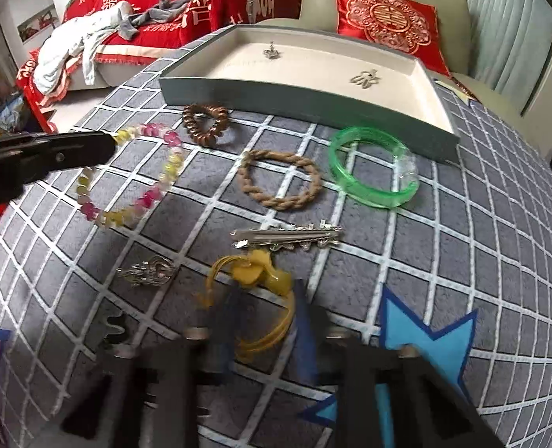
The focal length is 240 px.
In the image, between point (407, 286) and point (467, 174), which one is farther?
point (467, 174)

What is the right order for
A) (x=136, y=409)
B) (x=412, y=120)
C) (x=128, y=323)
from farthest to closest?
(x=412, y=120), (x=128, y=323), (x=136, y=409)

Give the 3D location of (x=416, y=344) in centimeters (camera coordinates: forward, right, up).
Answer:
(11.3, 8.5, -7.1)

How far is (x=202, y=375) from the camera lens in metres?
0.061

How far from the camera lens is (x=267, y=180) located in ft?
0.544

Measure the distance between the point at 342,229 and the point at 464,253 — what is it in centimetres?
10.4

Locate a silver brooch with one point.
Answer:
[147, 272]

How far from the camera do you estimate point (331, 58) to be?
279mm

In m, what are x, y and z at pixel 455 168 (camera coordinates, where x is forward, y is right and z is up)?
(0.185, 0.177, 0.055)

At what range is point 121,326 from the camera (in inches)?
4.44

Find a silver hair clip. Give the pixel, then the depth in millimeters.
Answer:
(288, 234), 142 millimeters

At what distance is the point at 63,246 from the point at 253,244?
155 mm

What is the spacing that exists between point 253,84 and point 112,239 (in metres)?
0.163

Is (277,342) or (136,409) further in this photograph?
(277,342)

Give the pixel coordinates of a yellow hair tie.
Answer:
(256, 297)

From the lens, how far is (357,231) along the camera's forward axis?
0.148 m

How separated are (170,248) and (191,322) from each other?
48 mm

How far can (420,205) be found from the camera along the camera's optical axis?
0.528 feet

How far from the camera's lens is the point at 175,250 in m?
0.138

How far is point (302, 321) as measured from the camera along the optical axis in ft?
0.293
